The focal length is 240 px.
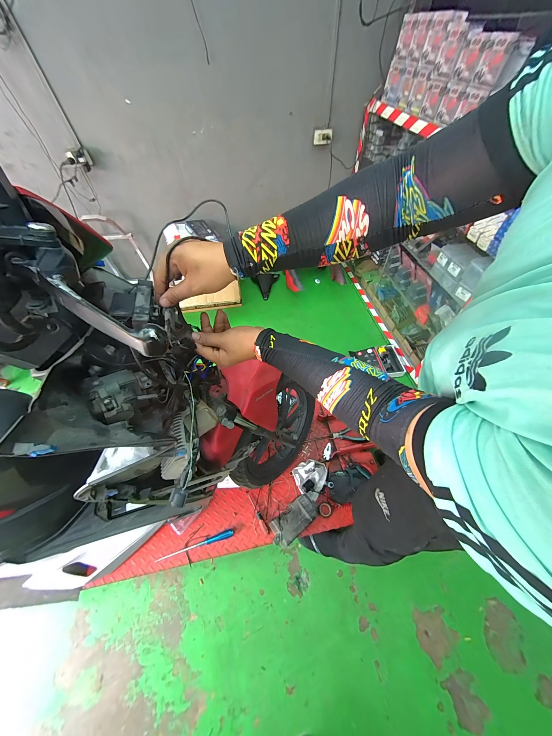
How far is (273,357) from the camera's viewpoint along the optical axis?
0.399 m

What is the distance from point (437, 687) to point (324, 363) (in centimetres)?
132.8

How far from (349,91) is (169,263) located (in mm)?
1984

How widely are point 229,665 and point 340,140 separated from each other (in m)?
2.813

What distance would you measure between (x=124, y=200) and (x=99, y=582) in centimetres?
208.9

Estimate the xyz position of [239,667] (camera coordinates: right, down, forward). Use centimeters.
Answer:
(-13.1, 108.0, 85.9)

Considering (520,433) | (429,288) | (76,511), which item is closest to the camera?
(520,433)

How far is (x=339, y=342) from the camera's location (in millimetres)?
1968

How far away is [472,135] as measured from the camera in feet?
0.756

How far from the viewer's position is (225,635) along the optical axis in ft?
2.981

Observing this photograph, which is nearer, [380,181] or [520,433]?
[520,433]

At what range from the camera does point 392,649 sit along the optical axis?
2.919 feet

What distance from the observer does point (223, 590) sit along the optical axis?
38.21 inches

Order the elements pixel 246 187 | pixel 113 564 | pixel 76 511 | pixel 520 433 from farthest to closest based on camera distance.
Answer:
pixel 246 187 → pixel 113 564 → pixel 76 511 → pixel 520 433

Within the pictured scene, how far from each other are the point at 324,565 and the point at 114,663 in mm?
848

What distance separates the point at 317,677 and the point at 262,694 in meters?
0.197

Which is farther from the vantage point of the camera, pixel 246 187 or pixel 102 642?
pixel 246 187

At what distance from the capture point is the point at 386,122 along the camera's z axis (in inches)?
55.28

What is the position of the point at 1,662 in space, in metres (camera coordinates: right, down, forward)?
(-1.009, 1.083, 0.877)

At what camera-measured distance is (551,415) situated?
125 mm

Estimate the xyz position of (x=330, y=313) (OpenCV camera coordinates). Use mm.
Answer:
(452, -449, 1978)

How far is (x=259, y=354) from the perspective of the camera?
0.408m

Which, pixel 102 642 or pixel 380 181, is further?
pixel 102 642
